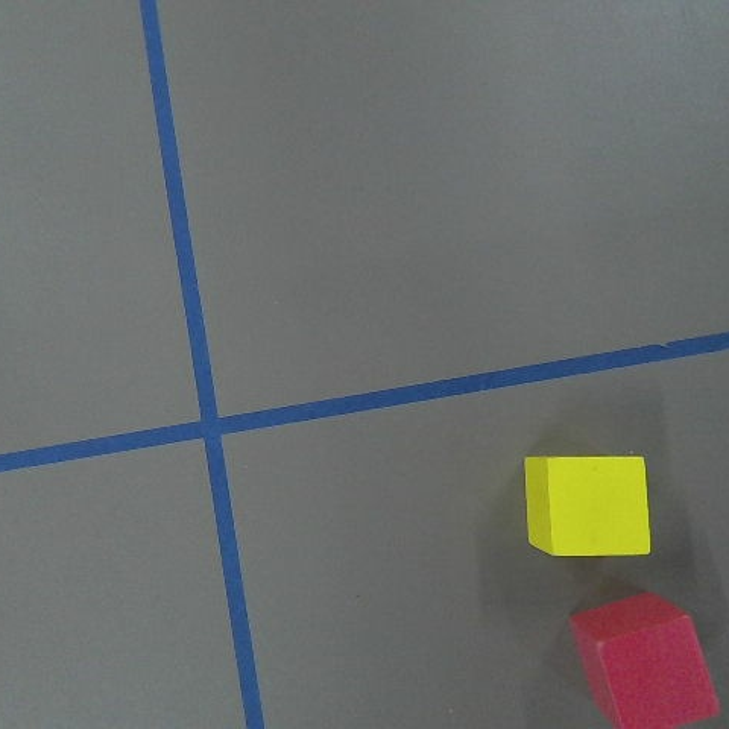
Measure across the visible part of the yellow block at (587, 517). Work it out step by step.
Physical size ≈ 4.8 cm
Endpoints: (587, 457), (587, 555)
Size in the image = 555 − 457 = 98 px
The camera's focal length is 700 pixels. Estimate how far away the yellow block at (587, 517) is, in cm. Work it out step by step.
Distance from the camera = focal length × physical size ÷ size in the image = 700 × 4.8 ÷ 98 = 34.3 cm
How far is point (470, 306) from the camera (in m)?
0.417
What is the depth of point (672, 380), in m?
0.411
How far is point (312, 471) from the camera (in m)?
0.411
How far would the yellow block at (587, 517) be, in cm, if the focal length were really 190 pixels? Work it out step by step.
Distance from the camera = focal length × physical size ÷ size in the image = 190 × 4.8 ÷ 98 = 9.3 cm
